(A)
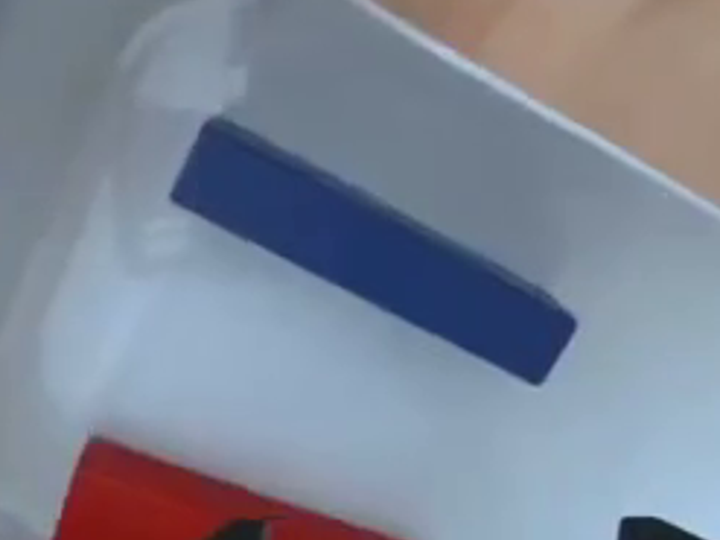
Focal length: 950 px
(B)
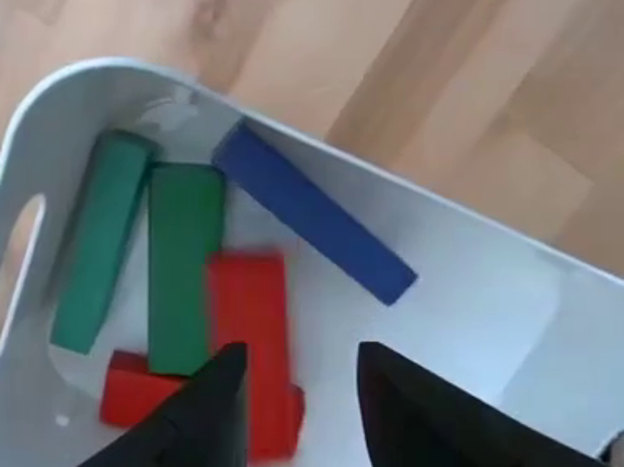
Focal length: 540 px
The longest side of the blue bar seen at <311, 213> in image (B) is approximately seven centimetres.
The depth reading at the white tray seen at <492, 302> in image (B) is twenty-one centimetres.
